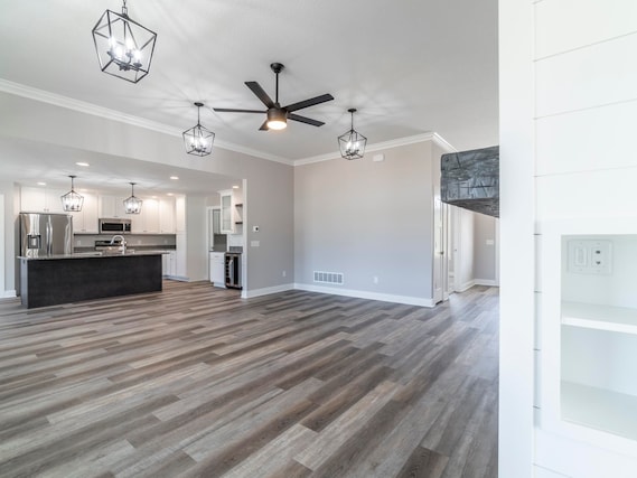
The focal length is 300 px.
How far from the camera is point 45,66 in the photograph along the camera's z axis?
10.6 feet

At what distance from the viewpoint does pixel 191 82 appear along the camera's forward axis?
352cm

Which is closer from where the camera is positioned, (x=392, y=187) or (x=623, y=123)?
(x=623, y=123)

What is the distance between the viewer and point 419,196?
5406mm

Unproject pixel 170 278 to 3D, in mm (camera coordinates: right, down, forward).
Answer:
(-4647, 1236, 9572)

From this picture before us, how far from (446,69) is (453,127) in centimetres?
191

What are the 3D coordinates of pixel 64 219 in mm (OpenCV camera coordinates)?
(-6314, -471, 7595)

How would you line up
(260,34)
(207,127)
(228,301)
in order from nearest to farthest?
(260,34) < (207,127) < (228,301)

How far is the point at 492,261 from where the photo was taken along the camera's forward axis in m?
7.84

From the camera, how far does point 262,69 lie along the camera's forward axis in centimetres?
326

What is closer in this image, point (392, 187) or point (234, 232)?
point (392, 187)

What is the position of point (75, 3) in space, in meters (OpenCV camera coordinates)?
(-1.89, -1.83, 2.38)

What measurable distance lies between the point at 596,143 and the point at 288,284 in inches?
262

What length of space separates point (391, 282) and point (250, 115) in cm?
381

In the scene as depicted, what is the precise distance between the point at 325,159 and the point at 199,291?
4253mm

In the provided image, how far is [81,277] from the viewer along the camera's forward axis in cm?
598

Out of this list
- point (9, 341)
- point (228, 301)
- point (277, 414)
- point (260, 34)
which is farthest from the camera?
point (228, 301)

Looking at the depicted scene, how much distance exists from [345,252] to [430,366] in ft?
11.9

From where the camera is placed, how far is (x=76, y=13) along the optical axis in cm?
249

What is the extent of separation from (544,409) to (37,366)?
4087 mm

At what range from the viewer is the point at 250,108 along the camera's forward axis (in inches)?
167

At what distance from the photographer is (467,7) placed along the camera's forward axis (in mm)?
2354

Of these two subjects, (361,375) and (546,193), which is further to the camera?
(361,375)
